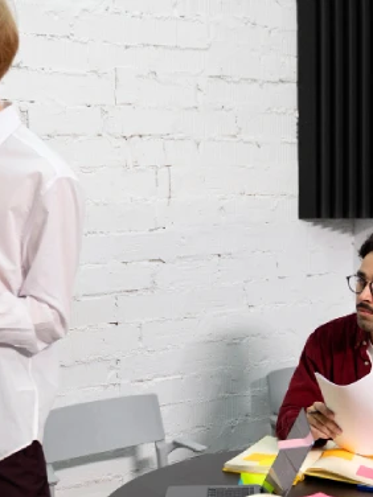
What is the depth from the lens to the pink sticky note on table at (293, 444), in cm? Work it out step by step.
Edges: (277, 445), (313, 441)
Actual size across the view ≈ 8.5 cm
Size in the image = √((313 - 277)² + (445 - 441)²) = 36 px
Focal length ≈ 950 px
Depth = focal length × actual size / size in the image = 950 × 8.5 / 36 = 224.3 cm
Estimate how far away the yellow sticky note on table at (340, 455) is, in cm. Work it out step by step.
Edges: (322, 452), (354, 456)
Actual size across the view ≈ 7.1 cm
Size in the image = √((354 - 322)² + (456 - 452)²) = 32 px
Depth = focal length × actual size / size in the image = 950 × 7.1 / 32 = 210.8 cm
